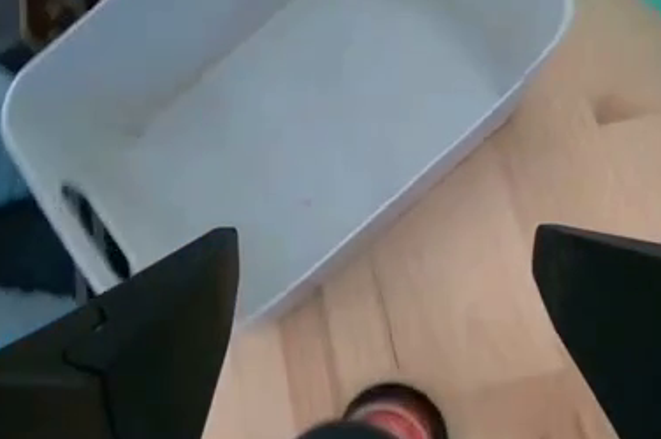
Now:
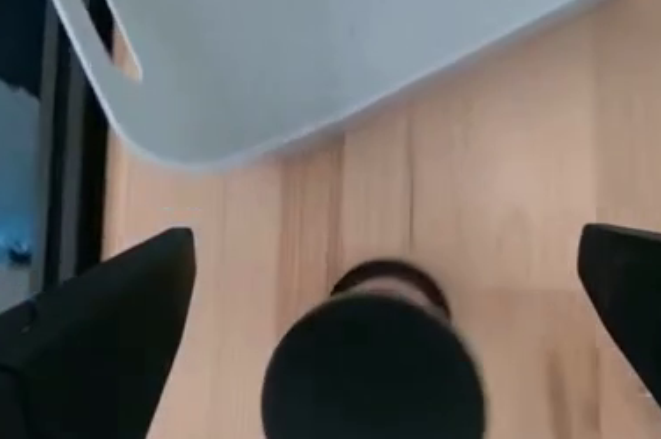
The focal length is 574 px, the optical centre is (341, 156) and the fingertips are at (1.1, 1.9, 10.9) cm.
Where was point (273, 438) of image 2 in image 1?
out of view
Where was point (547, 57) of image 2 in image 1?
[466, 181]
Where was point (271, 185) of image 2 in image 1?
[273, 343]
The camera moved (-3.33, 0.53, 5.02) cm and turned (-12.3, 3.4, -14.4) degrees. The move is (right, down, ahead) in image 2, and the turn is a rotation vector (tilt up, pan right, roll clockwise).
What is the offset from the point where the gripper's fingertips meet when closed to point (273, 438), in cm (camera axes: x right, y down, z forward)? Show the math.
In image 1: out of view, so can't triangulate
Depth ~ 11.6 cm
Right of the camera = (x - centre x) * depth / focal length = (273 - 341) * 11.6 / 574 = -1.4 cm
Down from the camera = (y - centre y) * depth / focal length = (438 - 156) * 11.6 / 574 = 5.7 cm
From the fingertips = (right, down, depth) - fingertips = (-1.4, 5.7, 11.6) - (1.1, 1.9, 10.9) = (-2.5, 3.8, 0.7) cm
Between the fingers? no
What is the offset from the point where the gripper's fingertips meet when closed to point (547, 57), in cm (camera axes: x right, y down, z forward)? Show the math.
In image 1: (466, 181)
Lens distortion: small
Without the rotation = (466, 181) rotated by (12.3, -3.4, 14.4) degrees = (437, 85)
Disparity in x = 437 - 547 = -110 px
Pixels from centre = 437 - 341 = 96 px
Depth = (focal length * move right - pixels from centre * move ahead) / disparity = (574 * (-3.33) - 96 * 5.02) / (-110) = (-1911.42 - 481.92) / (-110) = -2393.34 / (-110) = 21.8 cm
Right of the camera = (x - centre x) * depth / focal length = (547 - 341) * 21.8 / 574 = 7.8 cm
Down from the camera = (y - centre y) * depth / focal length = (57 - 156) * 21.8 / 574 = -3.8 cm
From the fingertips = (right, down, depth) - fingertips = (7.8, -3.8, 21.8) - (1.1, 1.9, 10.9) = (6.7, -5.7, 10.9) cm
Between the fingers? no
